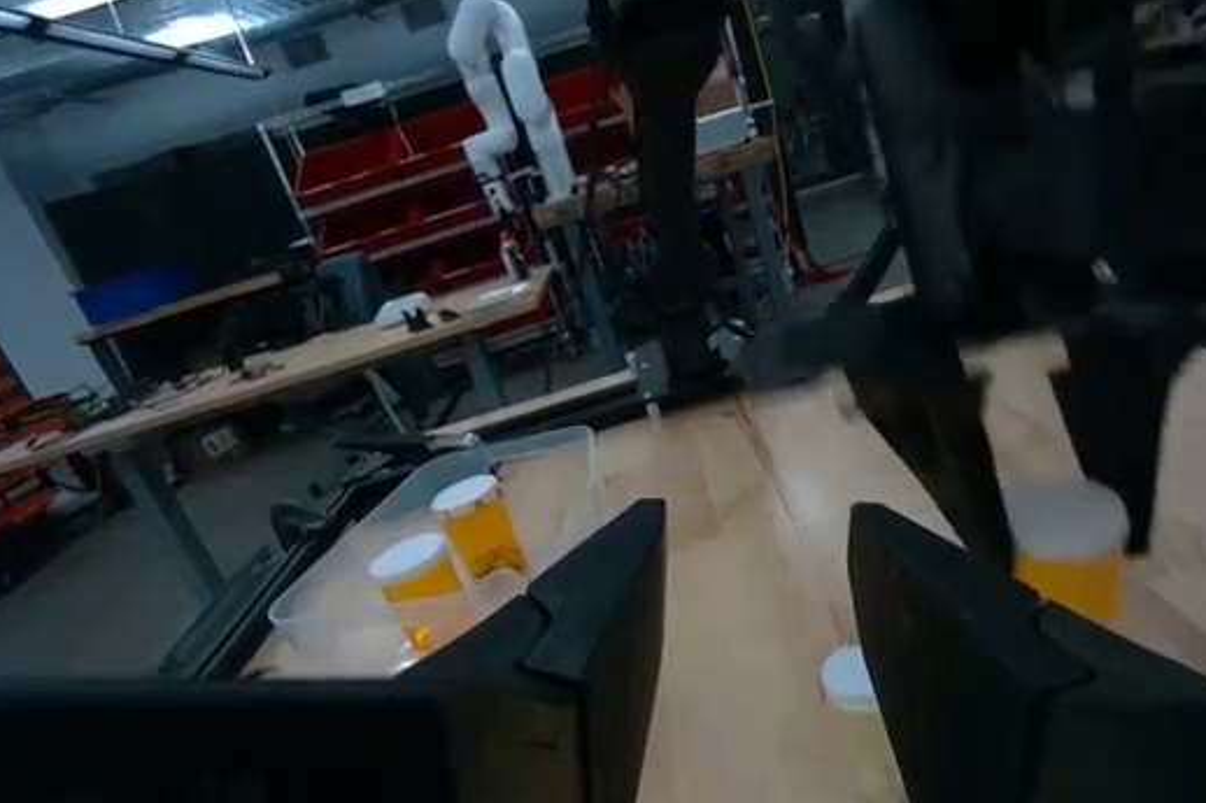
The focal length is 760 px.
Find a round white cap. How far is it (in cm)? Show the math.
Location: (410, 557)
Edge pixels: (371, 576), (444, 540)
Span in pixels = sqrt((444 - 371)^2 + (576 - 540)^2) = 81 px
Physical span ≈ 4.4 cm
Distance = focal length * physical span / span in pixels = 760 * 4.4 / 81 = 41.3 cm
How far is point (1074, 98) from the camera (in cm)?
19.8
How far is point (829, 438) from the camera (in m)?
0.603
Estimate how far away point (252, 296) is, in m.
2.760
